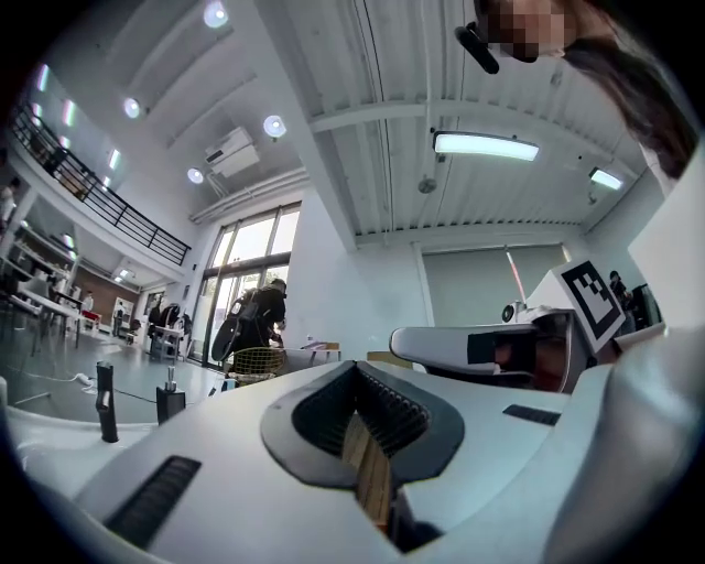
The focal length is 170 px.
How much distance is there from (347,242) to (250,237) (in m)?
3.30

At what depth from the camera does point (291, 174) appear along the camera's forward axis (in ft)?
12.19

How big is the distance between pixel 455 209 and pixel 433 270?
3.342 ft

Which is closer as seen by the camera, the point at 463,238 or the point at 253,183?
the point at 463,238

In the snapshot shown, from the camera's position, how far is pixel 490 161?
1.39 meters

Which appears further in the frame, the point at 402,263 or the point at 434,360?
the point at 402,263

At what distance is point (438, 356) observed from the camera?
8.9cm

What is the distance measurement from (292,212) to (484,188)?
424.9cm

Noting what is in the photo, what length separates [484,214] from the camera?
2.21 meters

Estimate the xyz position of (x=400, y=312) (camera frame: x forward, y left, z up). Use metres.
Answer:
(2.336, -0.670, -0.475)

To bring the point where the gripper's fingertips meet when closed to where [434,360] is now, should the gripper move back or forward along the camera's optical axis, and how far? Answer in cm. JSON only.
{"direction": "back", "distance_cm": 2.1}

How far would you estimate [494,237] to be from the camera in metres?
2.37

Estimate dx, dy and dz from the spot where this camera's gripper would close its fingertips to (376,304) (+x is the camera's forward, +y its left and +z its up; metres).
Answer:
(2.339, -0.322, -0.321)

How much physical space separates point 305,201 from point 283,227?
2.953 feet

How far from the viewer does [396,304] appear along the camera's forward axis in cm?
238.9

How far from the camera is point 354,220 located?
2.56 m

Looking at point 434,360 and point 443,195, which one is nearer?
point 434,360

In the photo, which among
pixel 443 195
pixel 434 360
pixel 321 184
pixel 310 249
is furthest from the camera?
pixel 310 249

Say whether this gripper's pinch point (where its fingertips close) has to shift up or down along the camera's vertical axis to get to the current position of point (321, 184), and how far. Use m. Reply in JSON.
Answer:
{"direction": "up", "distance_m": 1.069}

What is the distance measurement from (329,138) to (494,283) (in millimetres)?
3078

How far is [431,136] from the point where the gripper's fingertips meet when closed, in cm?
199.2

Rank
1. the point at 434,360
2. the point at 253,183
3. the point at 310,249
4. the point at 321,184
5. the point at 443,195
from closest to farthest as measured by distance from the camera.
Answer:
the point at 434,360, the point at 321,184, the point at 443,195, the point at 310,249, the point at 253,183

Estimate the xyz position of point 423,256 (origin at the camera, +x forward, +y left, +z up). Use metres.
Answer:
(2.724, -1.192, 0.402)

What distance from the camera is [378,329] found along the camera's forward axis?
7.563ft

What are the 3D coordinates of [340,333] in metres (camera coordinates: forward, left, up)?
(2.396, 0.193, -0.797)

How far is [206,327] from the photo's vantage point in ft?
10.79

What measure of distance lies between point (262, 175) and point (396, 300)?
5144 millimetres
